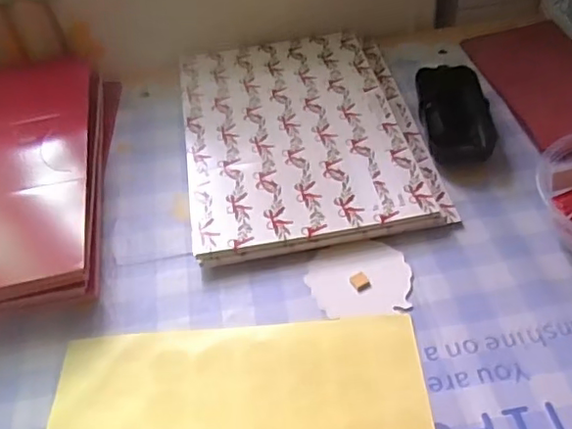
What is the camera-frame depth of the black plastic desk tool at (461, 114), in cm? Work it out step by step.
Edges: (456, 65), (456, 163)
Real span across the line of sight ~ 8.1 cm
Apparent span = 163 - 65 = 98 px
Focal length ~ 590 px
Depth = focal length * real span / apparent span = 590 * 8.1 / 98 = 48.8 cm
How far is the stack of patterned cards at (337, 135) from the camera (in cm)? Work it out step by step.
Edges: (192, 253), (456, 208)
Real span across the line of sight ~ 22.8 cm
Apparent span = sqrt((456 - 192)**2 + (253 - 208)**2) = 268 px
Depth = focal length * real span / apparent span = 590 * 22.8 / 268 = 50.2 cm
